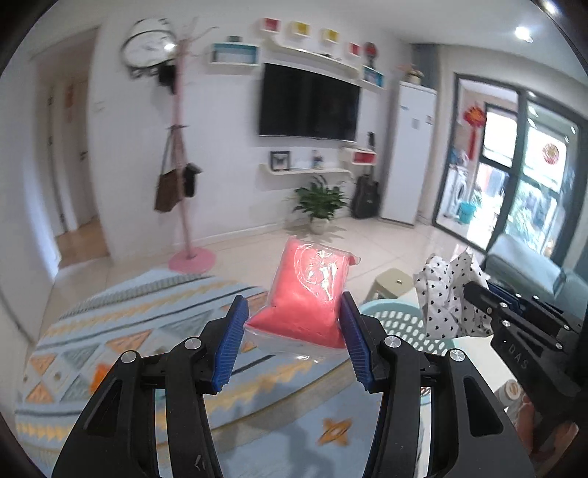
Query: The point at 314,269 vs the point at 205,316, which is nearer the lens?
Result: Closer: the point at 314,269
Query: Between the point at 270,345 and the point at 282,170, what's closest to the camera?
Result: The point at 270,345 is closer.
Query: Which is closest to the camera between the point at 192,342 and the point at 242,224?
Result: The point at 192,342 is closer to the camera.
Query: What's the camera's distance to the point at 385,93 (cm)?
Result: Around 210.2 cm.
